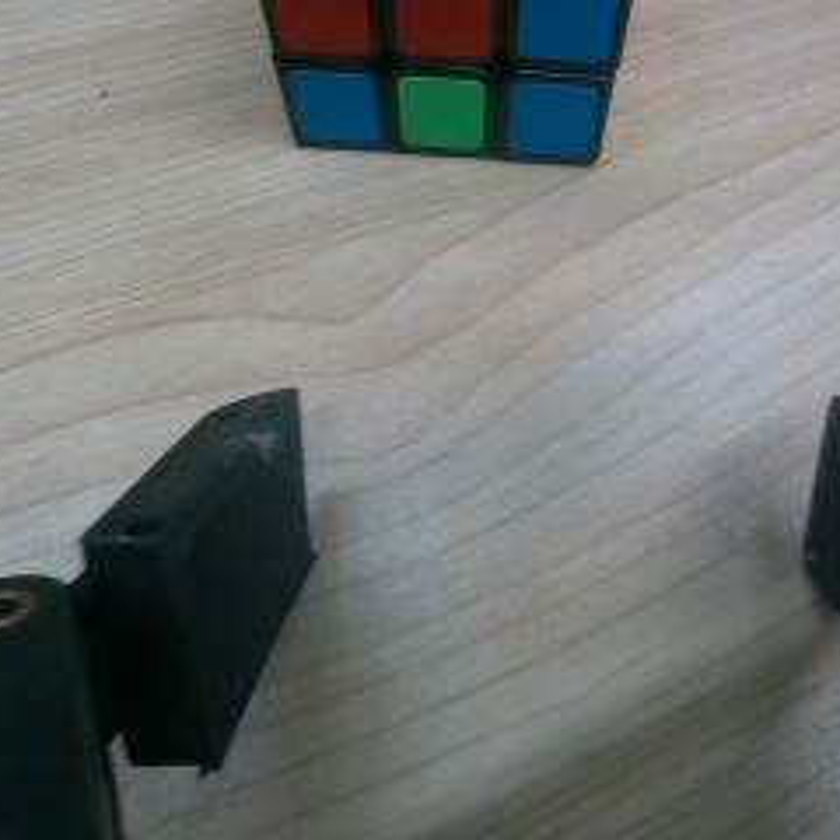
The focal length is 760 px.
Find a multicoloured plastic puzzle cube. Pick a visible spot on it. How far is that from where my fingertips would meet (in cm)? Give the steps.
Where the fingertips would meet: pixel (555, 471), depth ~ 11.4 cm
Multicoloured plastic puzzle cube: pixel (435, 78), depth ~ 12.4 cm
Ahead = object depth - fingertip depth = 12.4 - 11.4 = 1.0 cm
Right of the fingertips ~ -1.9 cm
Down from the fingertips ~ -6.4 cm
Distance = sqrt(ahead**2 + right**2 + down**2) = sqrt(1.0**2 + (-1.9)**2 + (-6.4)**2) = 6.8 cm
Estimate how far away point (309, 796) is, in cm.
9.0
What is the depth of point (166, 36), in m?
0.15
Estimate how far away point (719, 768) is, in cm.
9.2
